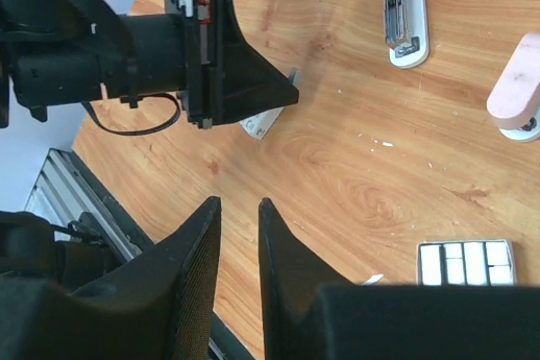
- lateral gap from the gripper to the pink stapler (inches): right: 6.4
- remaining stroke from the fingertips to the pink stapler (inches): 4.4
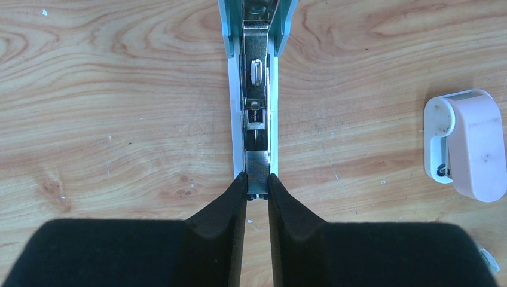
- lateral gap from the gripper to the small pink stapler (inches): right: 4.7
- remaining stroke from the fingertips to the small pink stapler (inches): 0.9
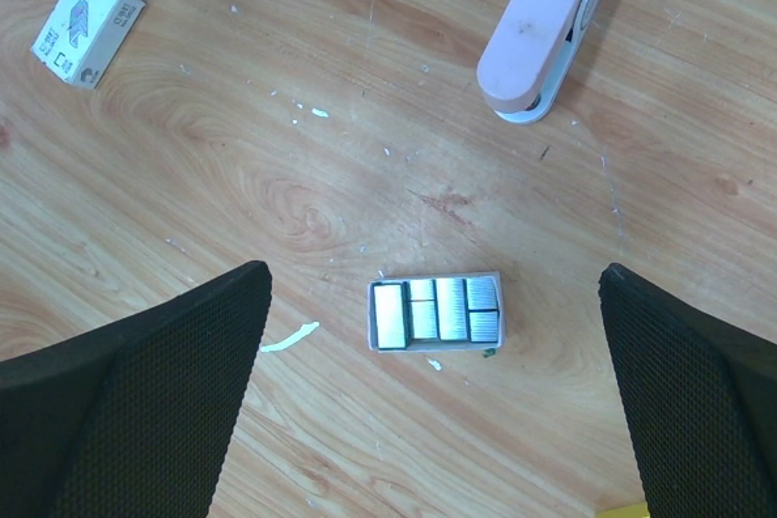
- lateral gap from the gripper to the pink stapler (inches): right: 1.3
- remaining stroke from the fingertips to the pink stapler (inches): 3.4
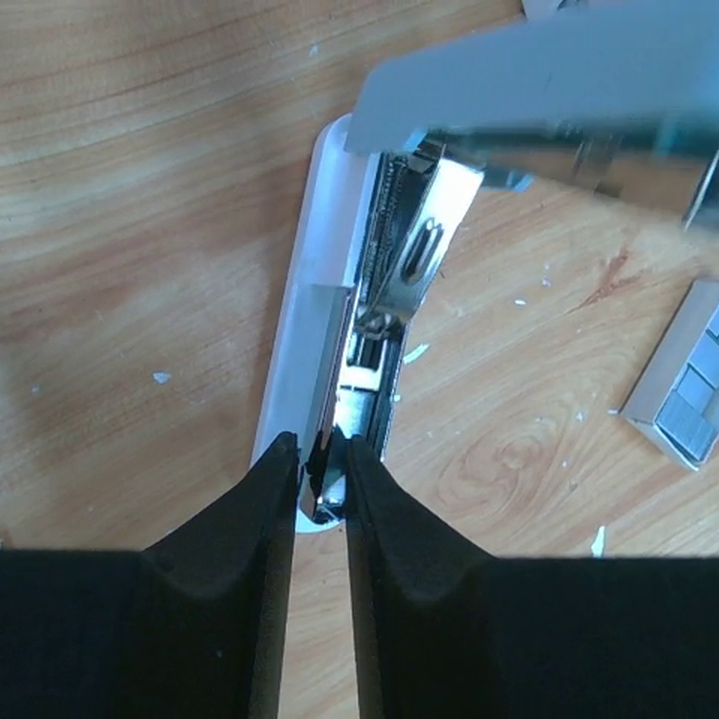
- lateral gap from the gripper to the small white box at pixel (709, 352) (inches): right: 5.1
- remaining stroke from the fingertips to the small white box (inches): 2.5
